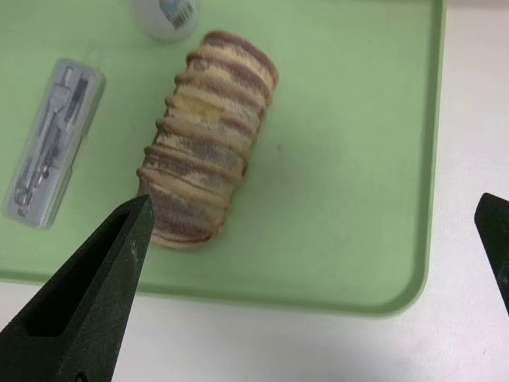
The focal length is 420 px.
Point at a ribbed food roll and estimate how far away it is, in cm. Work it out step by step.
Location: (193, 168)
Endpoints: (161, 244), (245, 39)
Size in the image = √((245 - 161)² + (244 - 39)²) = 222 px
True size ≈ 14.4 cm
Depth = focal length × true size / size in the image = 420 × 14.4 / 222 = 27.2 cm
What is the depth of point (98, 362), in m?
0.078
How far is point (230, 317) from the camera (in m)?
0.309
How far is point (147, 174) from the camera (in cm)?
27.7
